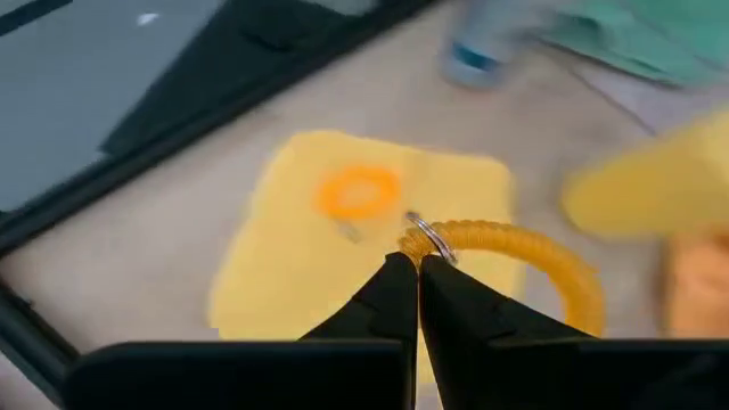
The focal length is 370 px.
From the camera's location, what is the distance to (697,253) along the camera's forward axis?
0.920ft

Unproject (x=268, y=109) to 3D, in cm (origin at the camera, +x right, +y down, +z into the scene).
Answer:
(-7.8, -7.8, 28.9)

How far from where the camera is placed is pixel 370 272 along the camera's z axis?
0.267 m

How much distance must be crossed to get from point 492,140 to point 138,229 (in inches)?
10.95

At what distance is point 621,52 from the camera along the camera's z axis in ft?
1.072

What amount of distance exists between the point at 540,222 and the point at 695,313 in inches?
4.88

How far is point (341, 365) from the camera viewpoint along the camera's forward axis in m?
0.033

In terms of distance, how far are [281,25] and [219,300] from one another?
0.734ft

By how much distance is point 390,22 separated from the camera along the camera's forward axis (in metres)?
0.317

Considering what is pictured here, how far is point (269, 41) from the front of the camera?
301 millimetres

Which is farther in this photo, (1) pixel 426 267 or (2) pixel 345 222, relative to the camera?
(2) pixel 345 222

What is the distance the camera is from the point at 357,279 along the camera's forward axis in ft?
0.868

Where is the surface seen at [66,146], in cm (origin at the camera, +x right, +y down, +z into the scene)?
(-22.1, -4.6, 26.8)

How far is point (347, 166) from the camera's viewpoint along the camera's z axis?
11.21 inches

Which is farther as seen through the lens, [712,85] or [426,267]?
[712,85]

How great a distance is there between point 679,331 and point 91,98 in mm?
469

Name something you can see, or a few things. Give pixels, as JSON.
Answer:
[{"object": "yellow elastic ring", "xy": [518, 261]}]
